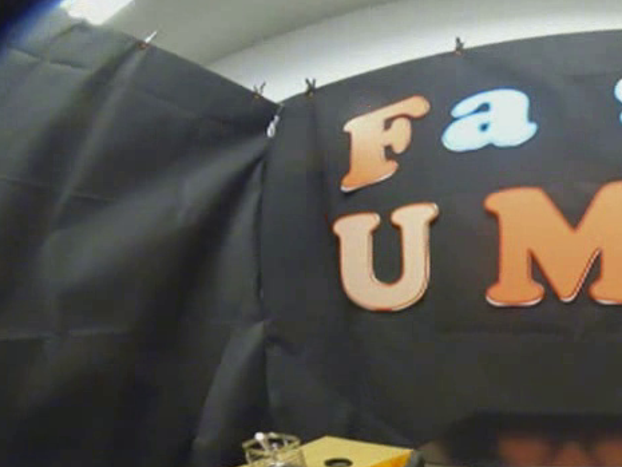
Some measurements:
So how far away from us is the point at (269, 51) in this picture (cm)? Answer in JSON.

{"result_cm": 218}

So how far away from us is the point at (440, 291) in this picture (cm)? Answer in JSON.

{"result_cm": 96}

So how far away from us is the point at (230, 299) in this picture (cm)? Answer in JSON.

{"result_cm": 131}

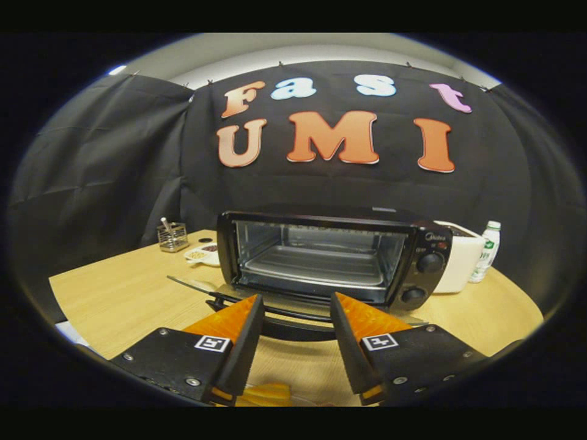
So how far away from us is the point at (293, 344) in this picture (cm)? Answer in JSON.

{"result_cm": 23}

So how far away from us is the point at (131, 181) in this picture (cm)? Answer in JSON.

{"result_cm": 82}

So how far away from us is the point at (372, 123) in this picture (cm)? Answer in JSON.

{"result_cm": 69}

